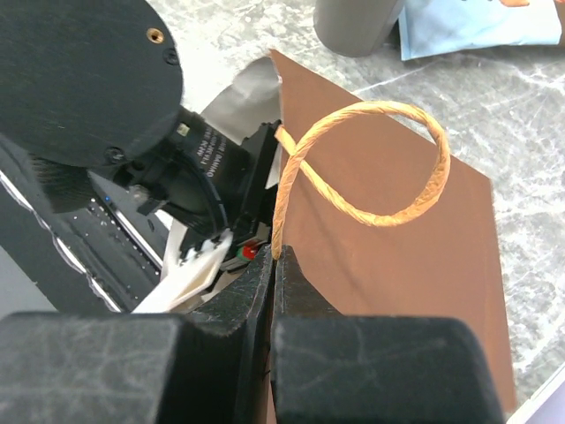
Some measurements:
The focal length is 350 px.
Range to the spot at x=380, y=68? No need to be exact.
The depth of the spot at x=380, y=68 is 18 inches.
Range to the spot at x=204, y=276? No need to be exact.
The depth of the spot at x=204, y=276 is 7 inches.
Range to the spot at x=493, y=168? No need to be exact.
The depth of the spot at x=493, y=168 is 17 inches.
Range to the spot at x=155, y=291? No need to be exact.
The depth of the spot at x=155, y=291 is 8 inches.
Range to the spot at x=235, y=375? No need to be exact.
The depth of the spot at x=235, y=375 is 2 inches.
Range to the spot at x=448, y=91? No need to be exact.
The depth of the spot at x=448, y=91 is 18 inches.
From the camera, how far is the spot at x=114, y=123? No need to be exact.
In camera coordinates, the spot at x=114, y=123 has a depth of 4 inches.
